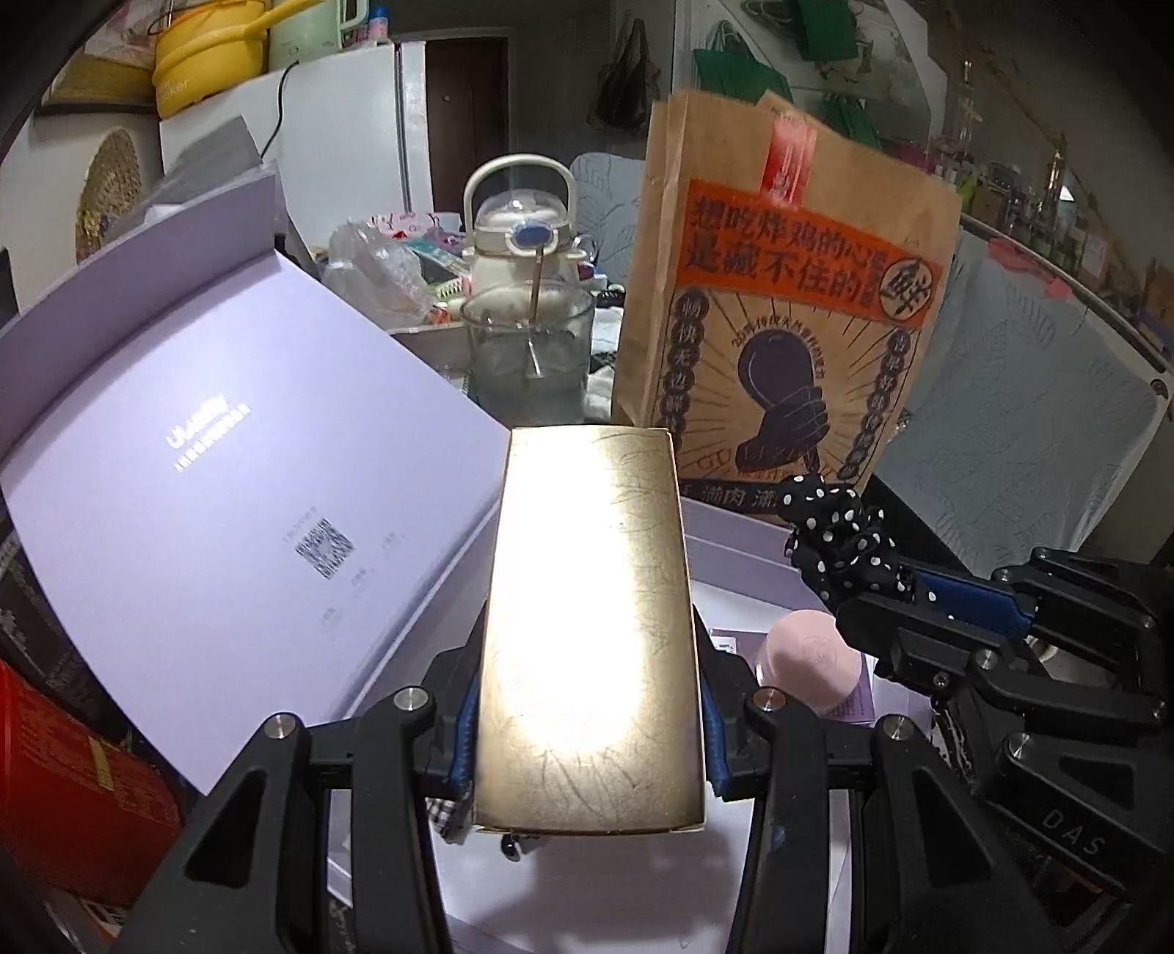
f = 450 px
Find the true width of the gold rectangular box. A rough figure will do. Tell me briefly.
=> I'd estimate 4 cm.
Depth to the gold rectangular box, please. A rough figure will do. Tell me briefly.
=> Its depth is about 8 cm.
